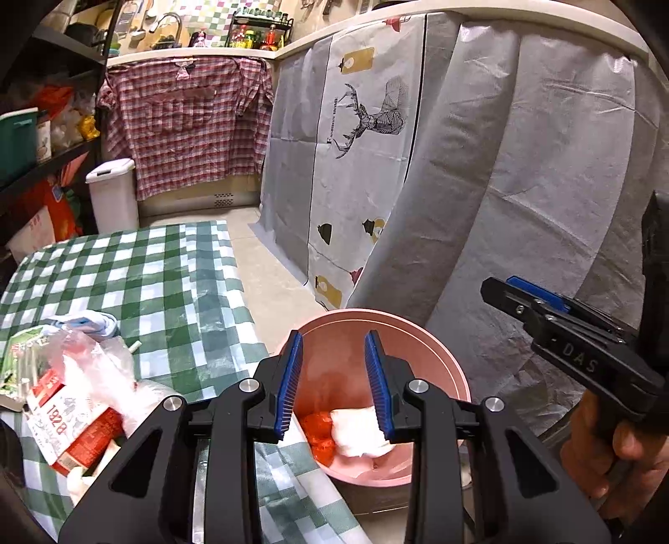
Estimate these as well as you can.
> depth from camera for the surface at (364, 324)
37.8 centimeters
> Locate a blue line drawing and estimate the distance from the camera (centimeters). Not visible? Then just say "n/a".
n/a
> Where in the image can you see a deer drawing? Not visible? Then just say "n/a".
(368, 121)
